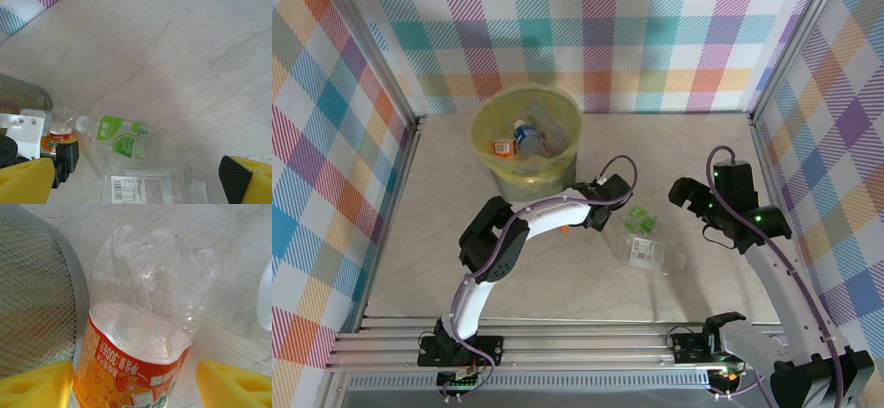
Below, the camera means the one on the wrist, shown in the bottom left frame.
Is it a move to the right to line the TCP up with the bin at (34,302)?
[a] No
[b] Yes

a

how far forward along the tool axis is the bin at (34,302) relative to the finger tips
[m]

0.014 metres

